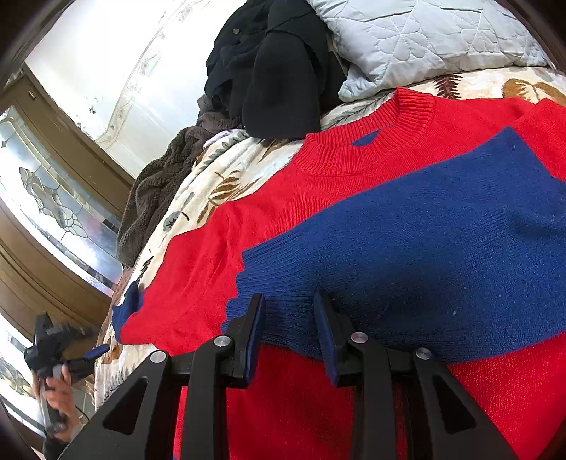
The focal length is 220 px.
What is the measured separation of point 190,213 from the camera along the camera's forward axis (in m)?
0.38

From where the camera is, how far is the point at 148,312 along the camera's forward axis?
0.22 metres

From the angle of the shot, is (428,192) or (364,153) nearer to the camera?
(428,192)

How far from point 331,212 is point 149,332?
0.21 metres

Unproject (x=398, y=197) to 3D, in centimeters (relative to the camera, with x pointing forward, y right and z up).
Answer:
(10.7, 6.1, 2.4)

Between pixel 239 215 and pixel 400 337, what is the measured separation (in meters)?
0.18

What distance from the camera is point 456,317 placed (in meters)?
0.06

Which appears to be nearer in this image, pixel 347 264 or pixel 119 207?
pixel 347 264

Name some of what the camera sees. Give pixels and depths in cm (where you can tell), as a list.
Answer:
- grey quilted pillow (424, 35)
- leaf-print blanket (219, 159): 44.4 cm
- red sweater (283, 212): 17.9 cm
- dark brown fleece (156, 197): 53.3 cm
- black garment (276, 70): 23.7 cm
- window (53, 212)

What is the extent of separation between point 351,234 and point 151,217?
60.1 cm

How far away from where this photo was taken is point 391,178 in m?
0.13

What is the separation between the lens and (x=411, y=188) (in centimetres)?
10.5

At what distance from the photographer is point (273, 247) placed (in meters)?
0.15

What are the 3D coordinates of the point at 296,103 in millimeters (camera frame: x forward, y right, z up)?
(253, 13, 187)

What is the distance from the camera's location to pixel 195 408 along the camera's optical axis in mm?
43

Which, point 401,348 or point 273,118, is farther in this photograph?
point 273,118

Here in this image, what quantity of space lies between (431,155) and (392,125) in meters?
0.06

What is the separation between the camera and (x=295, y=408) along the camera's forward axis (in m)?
0.08
